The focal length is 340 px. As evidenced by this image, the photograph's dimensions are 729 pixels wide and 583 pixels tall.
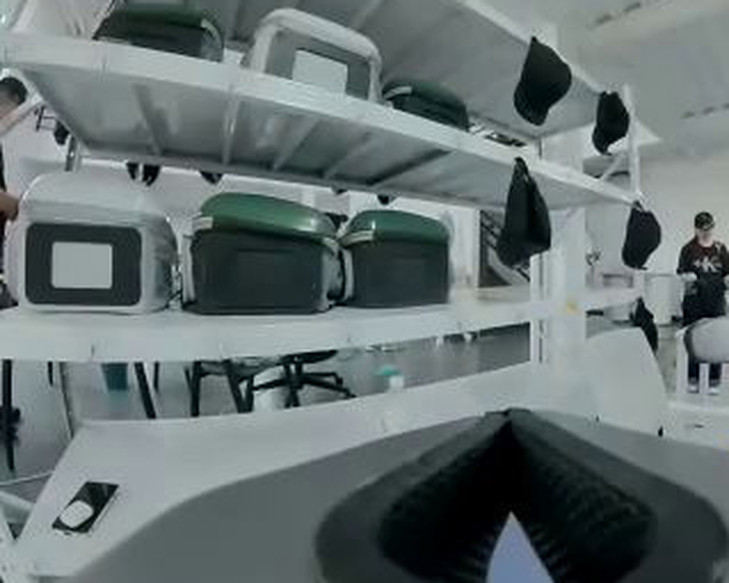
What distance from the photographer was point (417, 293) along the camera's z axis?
88.7 centimetres

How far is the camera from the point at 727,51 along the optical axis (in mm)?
1236

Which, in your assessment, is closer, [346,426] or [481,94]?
[346,426]

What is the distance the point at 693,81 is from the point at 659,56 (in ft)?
2.176

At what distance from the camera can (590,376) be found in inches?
34.59

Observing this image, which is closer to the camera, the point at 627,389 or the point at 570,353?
the point at 627,389

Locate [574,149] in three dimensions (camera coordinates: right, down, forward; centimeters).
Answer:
(111.5, -78.0, 152.8)

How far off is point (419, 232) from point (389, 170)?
35.2 centimetres

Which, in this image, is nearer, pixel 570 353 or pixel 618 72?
pixel 570 353

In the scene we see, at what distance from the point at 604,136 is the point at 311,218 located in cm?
106.7

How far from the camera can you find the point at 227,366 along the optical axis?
1440 millimetres

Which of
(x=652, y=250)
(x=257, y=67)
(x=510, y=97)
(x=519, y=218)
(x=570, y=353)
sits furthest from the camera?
(x=570, y=353)

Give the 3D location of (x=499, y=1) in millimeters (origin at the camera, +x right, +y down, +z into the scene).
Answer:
(655, -1712, 1484)

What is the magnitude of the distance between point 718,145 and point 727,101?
1154 millimetres

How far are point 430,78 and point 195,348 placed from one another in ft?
3.953

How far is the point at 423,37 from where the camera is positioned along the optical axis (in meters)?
0.930

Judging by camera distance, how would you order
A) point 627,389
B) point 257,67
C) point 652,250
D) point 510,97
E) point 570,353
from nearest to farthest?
point 257,67, point 627,389, point 652,250, point 510,97, point 570,353

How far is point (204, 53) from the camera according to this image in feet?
2.181

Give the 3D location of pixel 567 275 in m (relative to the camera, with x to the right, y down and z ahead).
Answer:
(1.055, -0.060, 1.598)

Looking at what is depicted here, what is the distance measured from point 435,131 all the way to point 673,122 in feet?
13.237

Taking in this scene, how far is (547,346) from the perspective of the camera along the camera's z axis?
171.5 cm

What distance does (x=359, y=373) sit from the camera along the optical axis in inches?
111.10

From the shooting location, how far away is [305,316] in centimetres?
72.5
